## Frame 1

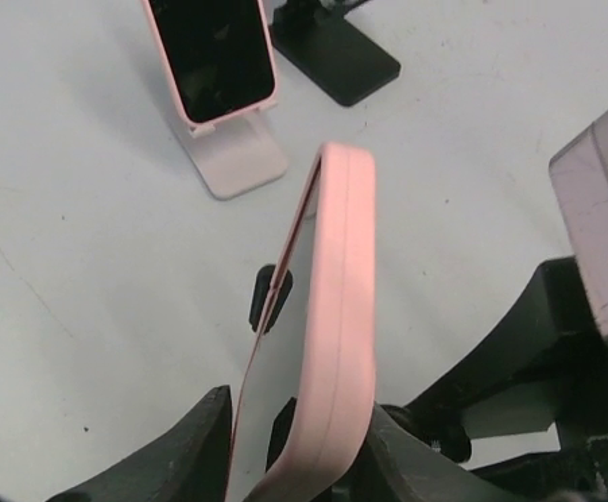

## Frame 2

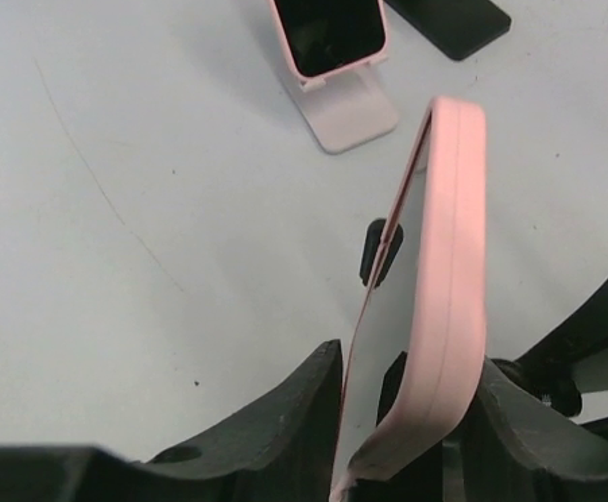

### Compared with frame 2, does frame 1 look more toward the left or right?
Right.

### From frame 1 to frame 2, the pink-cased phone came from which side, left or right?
Left.

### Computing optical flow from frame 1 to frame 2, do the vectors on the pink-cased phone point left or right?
Right.

